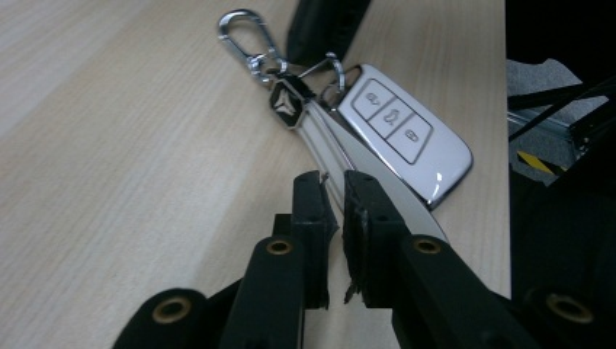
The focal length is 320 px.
**Estimate how far from the lens the car key fob at (x=408, y=135) is.
[a] 12.4 centimetres
[b] 7.6 centimetres
[c] 4.6 centimetres
[d] 20.3 centimetres**
a

**Could you check which is nearer to the camera, point (x=41, y=35) or point (x=176, y=198)?
[a] point (x=176, y=198)
[b] point (x=41, y=35)**
a

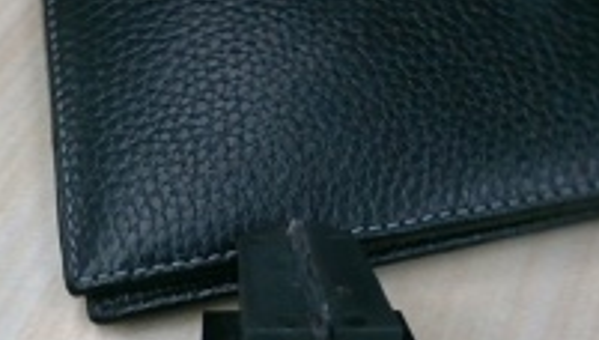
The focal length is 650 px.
**Estimate how far from the lens point (x=525, y=105) is.
[a] 12.4 centimetres
[b] 7.9 centimetres**
a

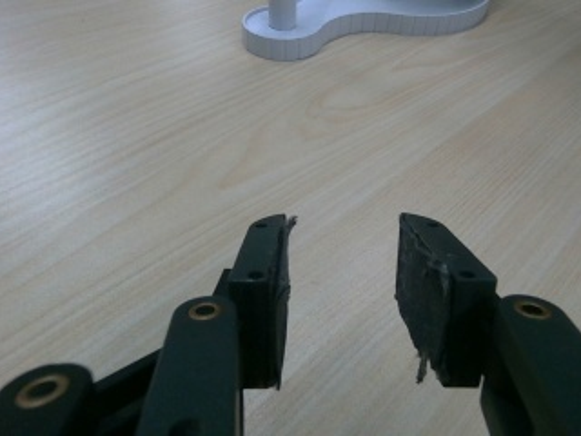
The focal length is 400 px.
**Estimate how far from the lens point (x=109, y=317) is.
[a] 21.4 centimetres
[b] 30.2 centimetres
[c] 10.7 centimetres
[d] 15.1 centimetres**
d

